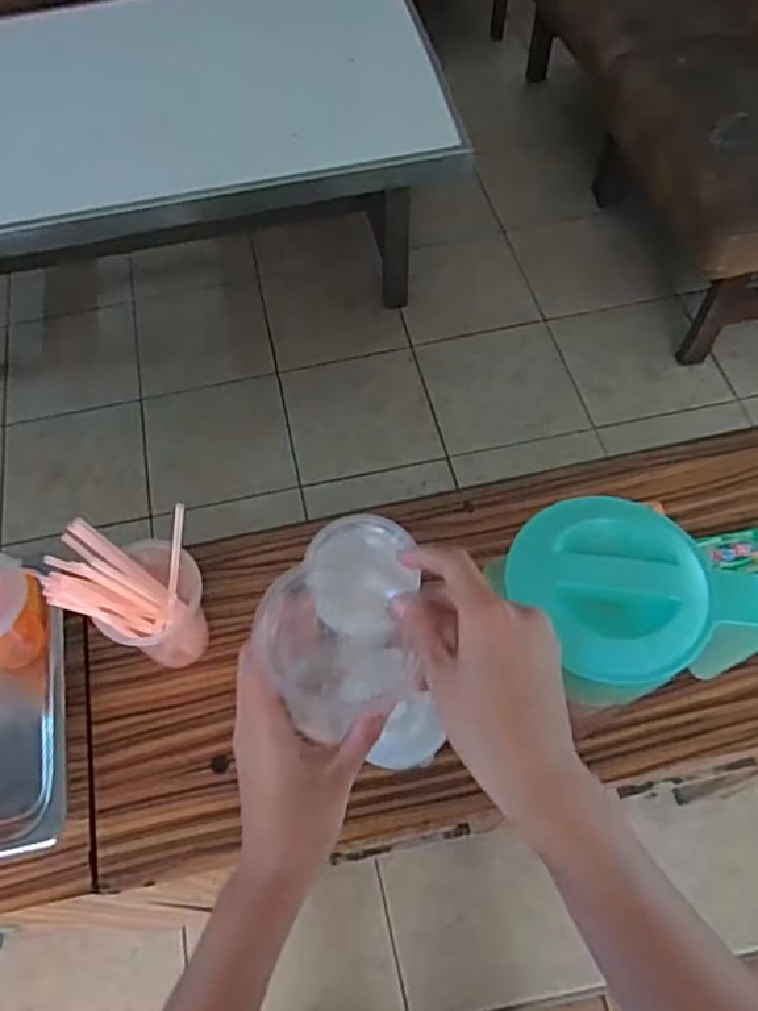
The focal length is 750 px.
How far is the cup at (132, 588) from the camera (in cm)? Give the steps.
Endpoints: (41, 582), (202, 582)
True size: about 13.5 cm
Size in the image = 202 - 41 = 161 px
Distance = focal length * true size / size in the image = 750 * 13.5 / 161 = 62.9 cm
